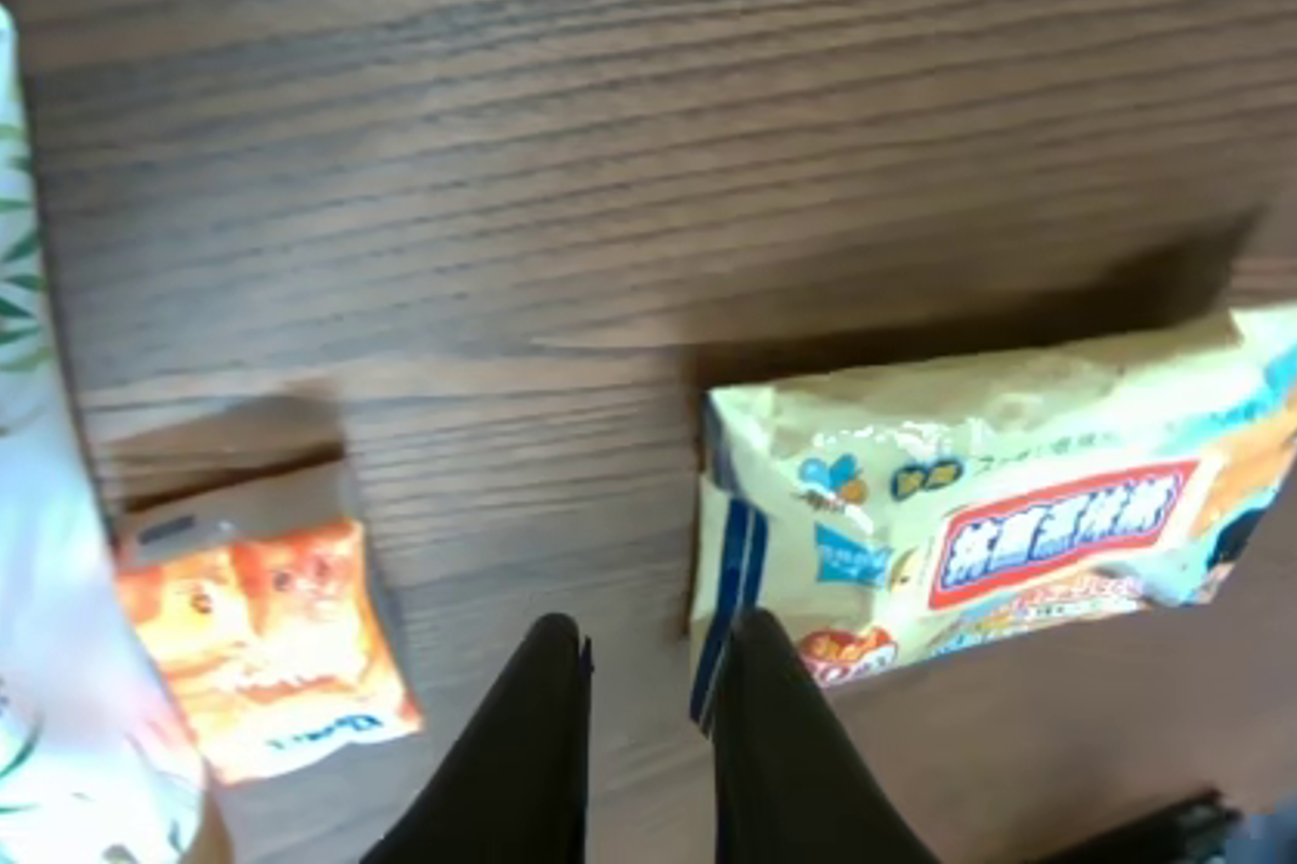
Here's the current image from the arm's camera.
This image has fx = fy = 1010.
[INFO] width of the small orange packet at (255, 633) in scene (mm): 47
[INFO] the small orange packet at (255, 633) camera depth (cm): 21.8
